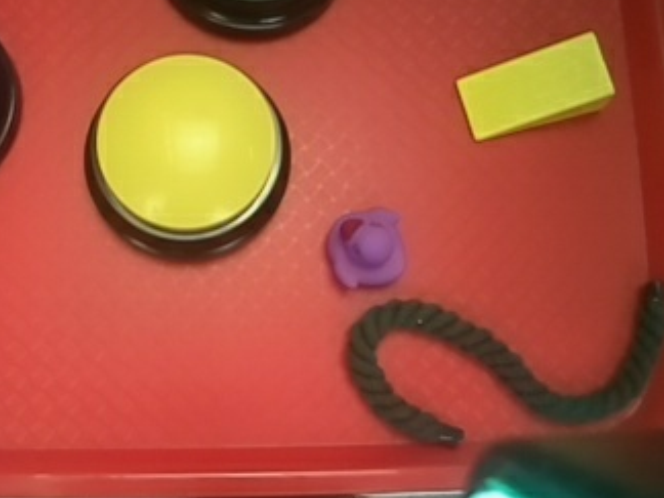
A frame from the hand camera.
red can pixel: Not in frame
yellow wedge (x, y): (537, 85)
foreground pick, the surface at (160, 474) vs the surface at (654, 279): surface at (160, 474)
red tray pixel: (9, 398)
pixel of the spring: Not in this picture
